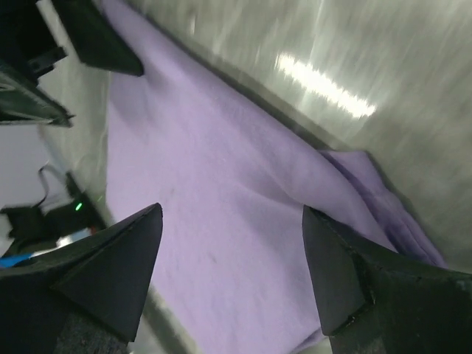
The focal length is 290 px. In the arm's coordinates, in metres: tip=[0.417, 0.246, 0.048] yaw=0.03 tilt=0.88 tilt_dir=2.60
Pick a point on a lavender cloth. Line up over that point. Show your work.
Lavender cloth: at (231, 176)
Going straight down, the gripper lands at: (264, 194)
Offset right in the picture ≈ -0.027 m
Offset up in the picture ≈ 0.002 m
Picture right, in the arm's axes = (cos(yaw), sin(yaw)) = (cos(0.03), sin(0.03)) = (1.000, 0.030)
Picture up, in the arm's axes = (-sin(yaw), cos(yaw)) = (-0.030, 1.000)
Move = offset right × picture right + offset up × picture up = -0.027 × (1.000, 0.030) + 0.002 × (-0.030, 1.000) = (-0.027, 0.001) m
Target = tip + move = (0.417, 0.246) + (-0.027, 0.001) = (0.390, 0.247) m
Distance to move = √((-0.027)² + 0.001²) = 0.027 m
Lined up to begin with (within 0.02 m)? 0.027 ≥ 0.02, so no
